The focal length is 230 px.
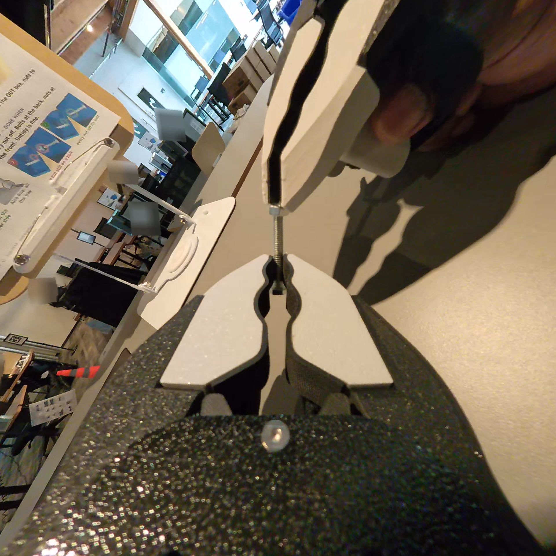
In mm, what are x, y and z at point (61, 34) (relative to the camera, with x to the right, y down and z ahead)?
(-3903, -4384, 4207)

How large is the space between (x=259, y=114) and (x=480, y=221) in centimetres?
50.9

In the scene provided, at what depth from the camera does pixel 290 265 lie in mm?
117

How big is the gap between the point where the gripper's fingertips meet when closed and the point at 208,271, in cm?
19.1

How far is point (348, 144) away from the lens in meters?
0.092

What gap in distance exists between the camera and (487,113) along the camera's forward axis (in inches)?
6.05

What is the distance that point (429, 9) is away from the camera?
0.078 m

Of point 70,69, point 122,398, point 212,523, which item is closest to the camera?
point 212,523

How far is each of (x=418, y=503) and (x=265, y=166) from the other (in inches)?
4.79

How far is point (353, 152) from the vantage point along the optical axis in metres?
0.101

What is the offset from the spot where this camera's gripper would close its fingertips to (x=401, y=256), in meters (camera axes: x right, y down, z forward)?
(0.078, -0.004, 0.003)

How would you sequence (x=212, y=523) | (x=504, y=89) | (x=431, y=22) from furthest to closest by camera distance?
(x=504, y=89), (x=431, y=22), (x=212, y=523)

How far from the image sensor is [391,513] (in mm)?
41

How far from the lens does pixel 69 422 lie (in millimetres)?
381

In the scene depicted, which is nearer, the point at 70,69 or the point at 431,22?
the point at 431,22

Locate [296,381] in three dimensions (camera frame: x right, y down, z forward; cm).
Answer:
(0.6, 3.2, 7.3)

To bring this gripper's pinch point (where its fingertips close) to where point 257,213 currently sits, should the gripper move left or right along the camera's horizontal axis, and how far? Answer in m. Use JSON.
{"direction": "left", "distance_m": 0.026}

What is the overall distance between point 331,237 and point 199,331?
0.144 metres

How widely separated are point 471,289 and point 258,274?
10.6cm

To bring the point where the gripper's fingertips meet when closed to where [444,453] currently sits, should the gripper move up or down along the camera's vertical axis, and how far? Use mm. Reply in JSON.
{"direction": "down", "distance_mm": 48}

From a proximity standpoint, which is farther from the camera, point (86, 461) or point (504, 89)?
point (504, 89)

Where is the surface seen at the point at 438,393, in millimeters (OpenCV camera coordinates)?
(43, 31, 63)

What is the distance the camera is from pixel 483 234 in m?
0.123

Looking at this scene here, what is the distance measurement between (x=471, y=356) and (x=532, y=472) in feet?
0.131

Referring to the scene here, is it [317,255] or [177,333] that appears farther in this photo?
[317,255]

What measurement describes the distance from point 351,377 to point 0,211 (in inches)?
16.87

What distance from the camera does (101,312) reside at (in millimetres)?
2205
